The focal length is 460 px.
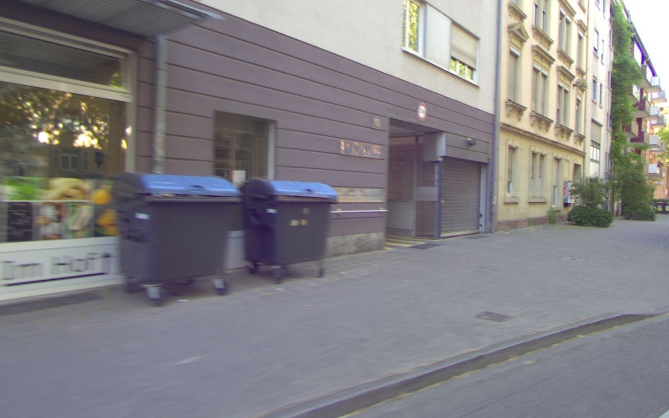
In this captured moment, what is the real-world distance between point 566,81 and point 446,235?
528 inches

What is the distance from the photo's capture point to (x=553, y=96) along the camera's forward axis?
20253 millimetres

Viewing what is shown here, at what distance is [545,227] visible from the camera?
56.3 feet

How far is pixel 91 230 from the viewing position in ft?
18.8

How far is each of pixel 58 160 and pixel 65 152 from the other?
5.4 inches

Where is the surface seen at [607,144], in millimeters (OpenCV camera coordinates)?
(17986, -4077, 29866)

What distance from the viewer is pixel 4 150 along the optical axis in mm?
7140

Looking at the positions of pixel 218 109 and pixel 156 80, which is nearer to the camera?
pixel 156 80

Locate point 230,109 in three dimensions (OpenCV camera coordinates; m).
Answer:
(-1.60, -1.48, 7.06)

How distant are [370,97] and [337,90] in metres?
1.14

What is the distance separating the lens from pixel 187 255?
5.37 m

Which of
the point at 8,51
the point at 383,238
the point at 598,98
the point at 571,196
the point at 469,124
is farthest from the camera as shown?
the point at 598,98

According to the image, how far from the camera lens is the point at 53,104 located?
7664 millimetres

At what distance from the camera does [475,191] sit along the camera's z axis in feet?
49.9

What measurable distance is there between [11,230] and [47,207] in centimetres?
44

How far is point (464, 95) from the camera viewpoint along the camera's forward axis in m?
13.3

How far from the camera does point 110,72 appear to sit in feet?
21.4

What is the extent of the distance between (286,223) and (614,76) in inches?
1306

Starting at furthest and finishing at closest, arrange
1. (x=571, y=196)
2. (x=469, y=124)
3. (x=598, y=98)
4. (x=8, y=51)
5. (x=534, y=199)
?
(x=598, y=98) > (x=571, y=196) > (x=534, y=199) > (x=469, y=124) > (x=8, y=51)

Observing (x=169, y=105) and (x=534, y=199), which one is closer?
(x=169, y=105)

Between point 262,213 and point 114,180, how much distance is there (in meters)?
2.01

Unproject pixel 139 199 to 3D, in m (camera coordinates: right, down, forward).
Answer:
(-2.12, -0.10, 5.03)
